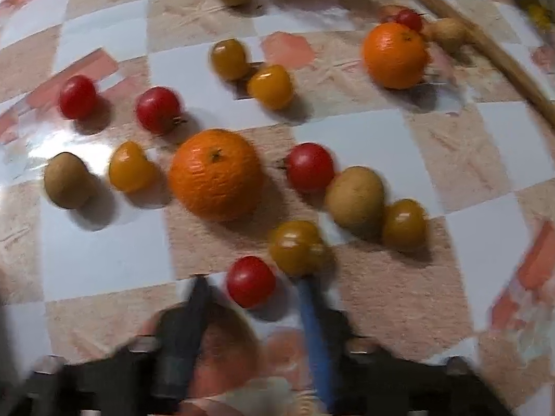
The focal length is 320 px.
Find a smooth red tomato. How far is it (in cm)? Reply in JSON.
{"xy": [78, 94], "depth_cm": 13.7}
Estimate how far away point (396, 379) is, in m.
0.06
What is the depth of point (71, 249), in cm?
12.9
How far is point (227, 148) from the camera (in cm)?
11.6
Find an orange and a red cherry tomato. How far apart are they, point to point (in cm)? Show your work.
Orange: at (217, 176), depth ~ 11.2 cm
Red cherry tomato: at (252, 282), depth ~ 11.3 cm
Offset across the image ~ 4.0 cm
Depth offset = 11.3 - 11.2 = 0.1 cm
Total distance = sqrt(offset across the image**2 + depth offset**2) = sqrt(4.0**2 + 0.1**2) = 4.0 cm
